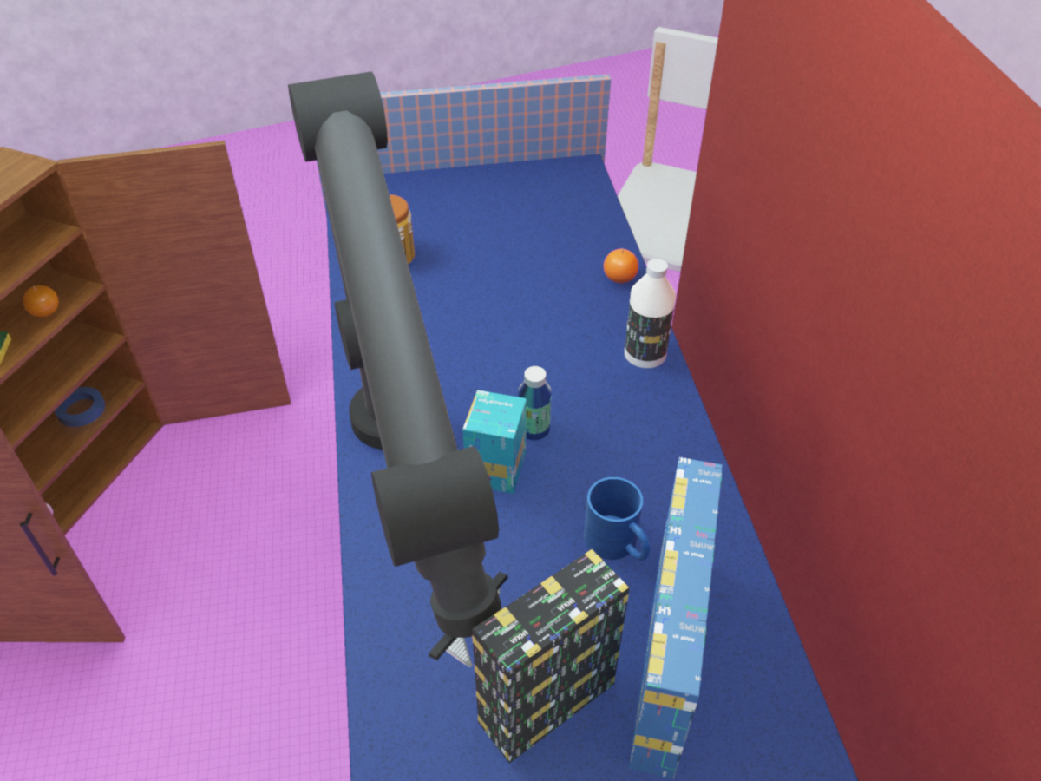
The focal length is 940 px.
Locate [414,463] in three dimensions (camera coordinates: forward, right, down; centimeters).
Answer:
(90.6, -10.2, 7.1)

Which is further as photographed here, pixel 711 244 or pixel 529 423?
pixel 711 244

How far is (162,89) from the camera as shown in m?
3.418

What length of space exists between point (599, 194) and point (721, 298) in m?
0.356

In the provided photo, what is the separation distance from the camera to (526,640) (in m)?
0.939

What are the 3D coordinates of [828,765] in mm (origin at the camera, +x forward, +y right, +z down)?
(1072, 352, 428)

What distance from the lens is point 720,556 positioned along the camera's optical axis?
1267 mm

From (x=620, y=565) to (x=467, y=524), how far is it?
42.8 cm

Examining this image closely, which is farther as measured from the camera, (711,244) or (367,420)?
(711,244)

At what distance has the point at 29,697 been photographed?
6.705 feet

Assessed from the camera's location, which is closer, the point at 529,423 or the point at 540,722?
the point at 540,722

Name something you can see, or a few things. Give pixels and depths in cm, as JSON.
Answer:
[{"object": "box", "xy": [677, 620], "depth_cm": 97.0}]

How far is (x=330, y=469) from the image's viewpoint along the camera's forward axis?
248.5cm

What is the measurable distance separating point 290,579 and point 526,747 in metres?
1.302

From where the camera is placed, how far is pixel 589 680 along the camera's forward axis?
3.529ft

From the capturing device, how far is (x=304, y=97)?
1.127 m

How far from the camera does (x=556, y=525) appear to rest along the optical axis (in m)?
1.302

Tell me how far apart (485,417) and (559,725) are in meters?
0.406
